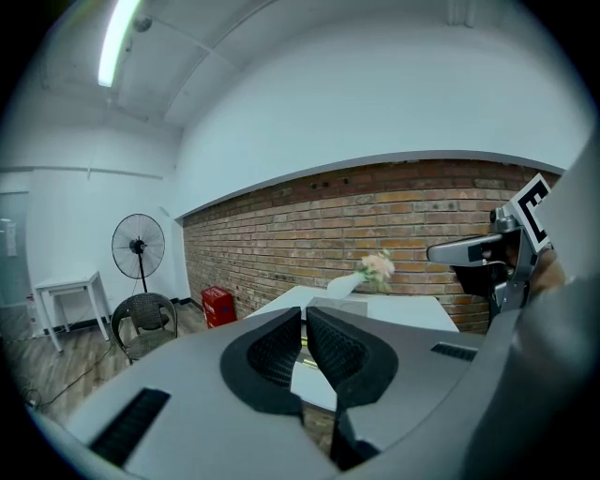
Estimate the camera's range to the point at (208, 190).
about 115.9 cm
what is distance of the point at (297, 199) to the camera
about 86.7 cm
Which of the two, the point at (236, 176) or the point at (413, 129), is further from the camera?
the point at (236, 176)
